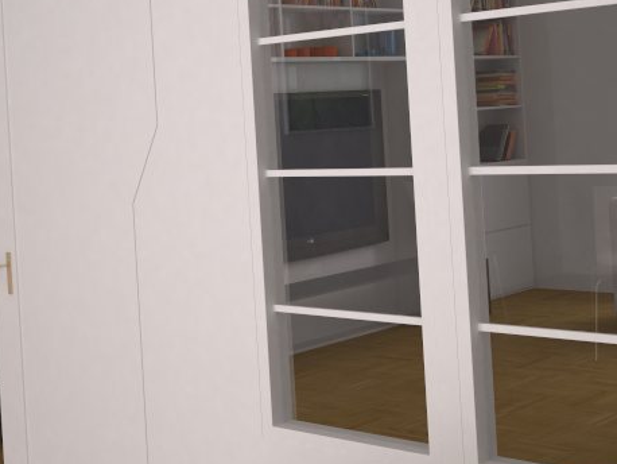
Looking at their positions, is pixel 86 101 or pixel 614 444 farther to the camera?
pixel 86 101

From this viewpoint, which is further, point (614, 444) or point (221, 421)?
point (221, 421)

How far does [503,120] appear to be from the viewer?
306 centimetres

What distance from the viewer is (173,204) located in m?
3.92

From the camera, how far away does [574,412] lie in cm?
302

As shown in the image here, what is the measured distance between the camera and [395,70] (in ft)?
10.8

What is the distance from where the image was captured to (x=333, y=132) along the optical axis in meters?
3.47

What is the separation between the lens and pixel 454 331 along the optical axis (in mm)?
3191

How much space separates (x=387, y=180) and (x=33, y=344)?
183cm

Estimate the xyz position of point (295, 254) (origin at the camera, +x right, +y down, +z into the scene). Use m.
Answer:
(-0.04, 0.07, 3.63)

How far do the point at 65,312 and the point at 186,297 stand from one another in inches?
26.7

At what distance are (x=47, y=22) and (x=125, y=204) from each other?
2.51 ft

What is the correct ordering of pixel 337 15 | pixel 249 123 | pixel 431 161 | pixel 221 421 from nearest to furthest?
pixel 431 161 < pixel 337 15 < pixel 249 123 < pixel 221 421

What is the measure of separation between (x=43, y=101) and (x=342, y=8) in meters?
1.45

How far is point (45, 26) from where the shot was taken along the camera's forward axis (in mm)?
4306

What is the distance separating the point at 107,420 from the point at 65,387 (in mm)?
252

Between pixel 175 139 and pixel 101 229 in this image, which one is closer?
pixel 175 139

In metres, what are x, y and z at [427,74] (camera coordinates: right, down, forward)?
(0.32, -0.42, 3.15)

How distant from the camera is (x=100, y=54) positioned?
4.10 meters

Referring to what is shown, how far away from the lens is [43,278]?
4466 mm

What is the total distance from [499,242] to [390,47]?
623 millimetres

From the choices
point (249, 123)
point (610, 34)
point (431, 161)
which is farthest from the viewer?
point (249, 123)

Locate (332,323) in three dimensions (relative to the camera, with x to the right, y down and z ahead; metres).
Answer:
(0.07, 0.26, 3.55)
